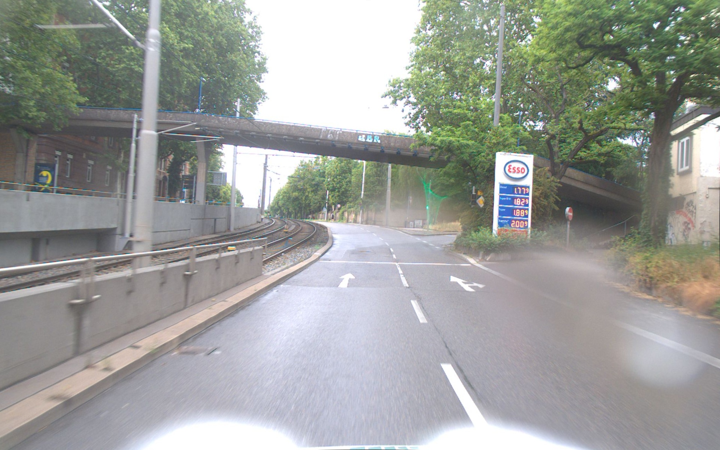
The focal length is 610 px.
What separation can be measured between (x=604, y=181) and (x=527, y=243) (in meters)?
16.4

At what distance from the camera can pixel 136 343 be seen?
22.1ft

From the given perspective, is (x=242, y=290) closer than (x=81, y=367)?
No

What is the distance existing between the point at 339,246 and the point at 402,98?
10.8m

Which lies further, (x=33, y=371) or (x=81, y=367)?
(x=81, y=367)

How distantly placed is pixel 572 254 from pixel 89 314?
2632 centimetres

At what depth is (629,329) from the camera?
9610 millimetres

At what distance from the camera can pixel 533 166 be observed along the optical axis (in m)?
32.1

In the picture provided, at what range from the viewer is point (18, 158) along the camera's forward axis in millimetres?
45905

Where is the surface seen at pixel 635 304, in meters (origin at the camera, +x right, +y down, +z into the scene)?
(5.61, 1.65, 12.58)

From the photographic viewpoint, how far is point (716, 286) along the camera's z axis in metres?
11.3

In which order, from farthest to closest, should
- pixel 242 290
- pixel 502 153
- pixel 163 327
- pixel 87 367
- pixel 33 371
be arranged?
pixel 502 153 → pixel 242 290 → pixel 163 327 → pixel 87 367 → pixel 33 371

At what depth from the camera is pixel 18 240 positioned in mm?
19945

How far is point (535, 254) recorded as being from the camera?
2772 centimetres

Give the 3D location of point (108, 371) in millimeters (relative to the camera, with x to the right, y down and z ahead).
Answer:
(-2405, 1335, 5653)

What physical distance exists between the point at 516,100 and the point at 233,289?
103 ft

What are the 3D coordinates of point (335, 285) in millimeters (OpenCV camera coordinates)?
(-786, 1558, 15501)

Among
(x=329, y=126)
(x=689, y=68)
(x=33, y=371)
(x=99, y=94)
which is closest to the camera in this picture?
(x=33, y=371)

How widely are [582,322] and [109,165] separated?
4616 centimetres

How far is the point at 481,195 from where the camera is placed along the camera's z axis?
2974 cm

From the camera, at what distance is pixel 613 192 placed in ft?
136

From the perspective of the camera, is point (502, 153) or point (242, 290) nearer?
point (242, 290)

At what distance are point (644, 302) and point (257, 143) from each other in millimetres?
29929
